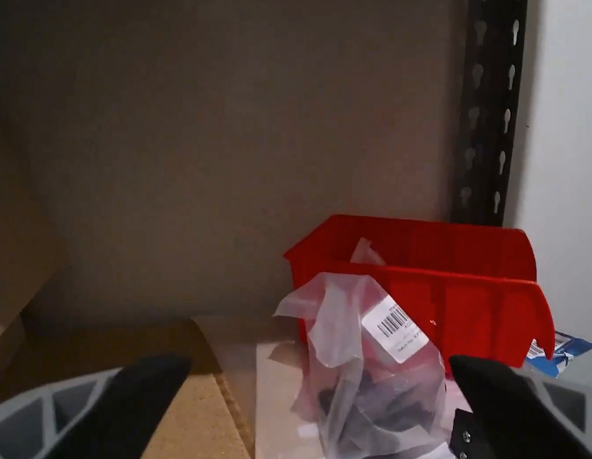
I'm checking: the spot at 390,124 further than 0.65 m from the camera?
no

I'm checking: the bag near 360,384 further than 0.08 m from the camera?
yes

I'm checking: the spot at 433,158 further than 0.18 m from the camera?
yes

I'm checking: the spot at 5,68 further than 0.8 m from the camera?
no

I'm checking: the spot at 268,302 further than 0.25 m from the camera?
yes

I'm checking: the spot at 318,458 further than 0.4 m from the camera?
no

